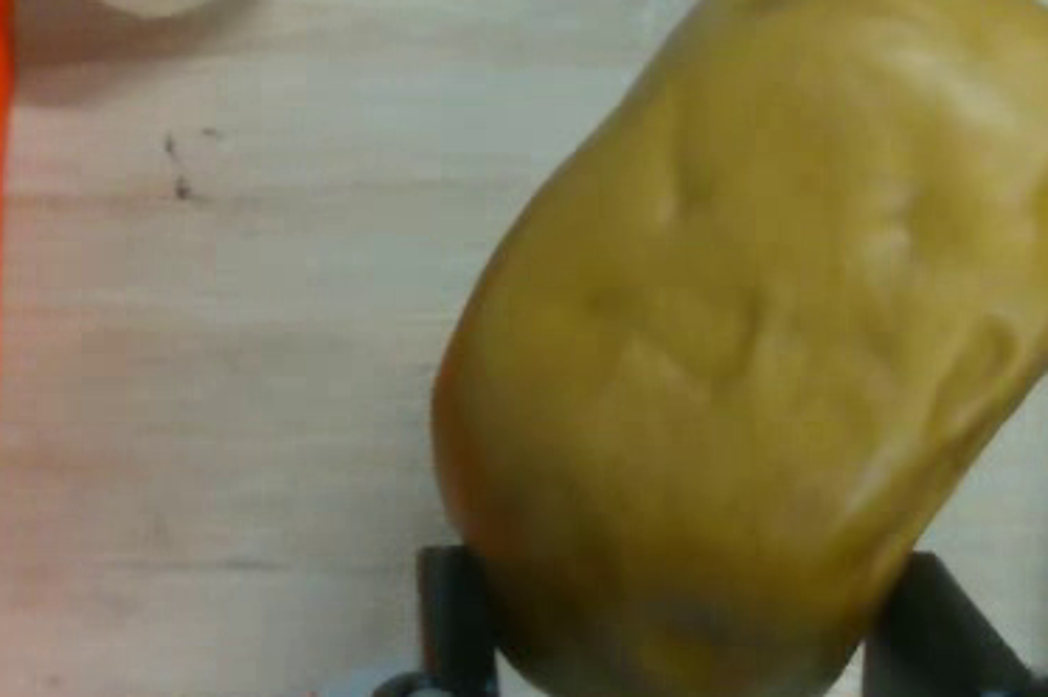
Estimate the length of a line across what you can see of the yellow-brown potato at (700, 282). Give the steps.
Physical span ≈ 4.6 cm
Opposite edges: (551, 180), (969, 466)
Span in pixels = √((969 − 551)² + (466 − 180)²) = 506 px
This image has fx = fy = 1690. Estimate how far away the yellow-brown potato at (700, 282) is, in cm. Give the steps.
Distance from the camera = focal length × physical span / span in pixels = 1690 × 4.6 / 506 = 15.4 cm
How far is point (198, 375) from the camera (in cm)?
27.7
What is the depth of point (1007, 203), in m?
0.144
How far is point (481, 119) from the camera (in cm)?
28.1
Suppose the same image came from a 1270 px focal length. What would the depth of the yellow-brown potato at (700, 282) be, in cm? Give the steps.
Distance from the camera = focal length × physical span / span in pixels = 1270 × 4.6 / 506 = 11.5 cm
